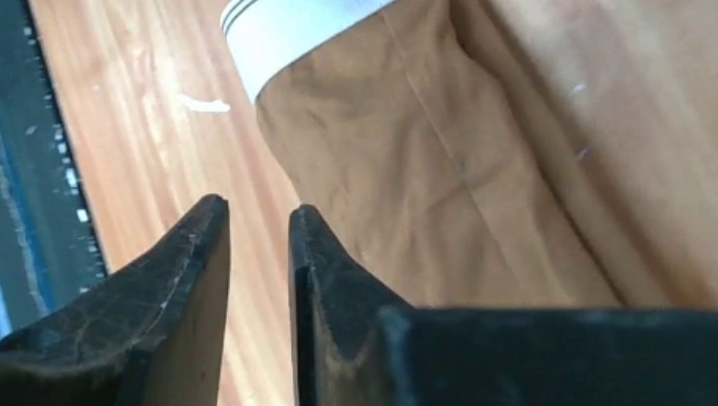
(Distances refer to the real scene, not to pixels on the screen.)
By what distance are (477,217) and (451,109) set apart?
1.27 inches

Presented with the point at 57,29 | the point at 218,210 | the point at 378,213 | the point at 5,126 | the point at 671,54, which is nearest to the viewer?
the point at 218,210

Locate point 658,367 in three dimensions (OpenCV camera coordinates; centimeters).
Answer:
(1.4, 0.8, 3.5)

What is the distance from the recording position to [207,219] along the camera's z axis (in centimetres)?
12.7

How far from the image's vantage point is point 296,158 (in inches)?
8.85

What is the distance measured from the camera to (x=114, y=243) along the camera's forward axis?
348 mm

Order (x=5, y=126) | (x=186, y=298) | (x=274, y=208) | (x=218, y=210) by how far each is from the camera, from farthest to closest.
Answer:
(x=5, y=126) → (x=274, y=208) → (x=218, y=210) → (x=186, y=298)

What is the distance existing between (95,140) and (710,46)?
0.938ft

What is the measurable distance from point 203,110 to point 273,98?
0.264ft

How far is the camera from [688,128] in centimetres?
18.4

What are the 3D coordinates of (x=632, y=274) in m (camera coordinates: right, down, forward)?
(0.075, 0.019, 0.198)

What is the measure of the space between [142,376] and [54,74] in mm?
353

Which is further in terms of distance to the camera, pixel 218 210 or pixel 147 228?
pixel 147 228

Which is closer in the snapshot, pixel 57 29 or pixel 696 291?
pixel 696 291

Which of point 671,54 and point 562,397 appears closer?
point 562,397

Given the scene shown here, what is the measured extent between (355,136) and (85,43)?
0.207 meters

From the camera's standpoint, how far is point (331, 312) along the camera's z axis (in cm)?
8.5

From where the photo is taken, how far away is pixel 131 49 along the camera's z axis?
321 millimetres

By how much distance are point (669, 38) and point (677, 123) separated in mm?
22

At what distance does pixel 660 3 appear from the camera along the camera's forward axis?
0.183 m

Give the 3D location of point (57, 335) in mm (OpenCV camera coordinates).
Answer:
(-34, 15, 76)

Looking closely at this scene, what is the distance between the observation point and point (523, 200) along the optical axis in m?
0.195

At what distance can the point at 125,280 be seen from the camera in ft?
0.317
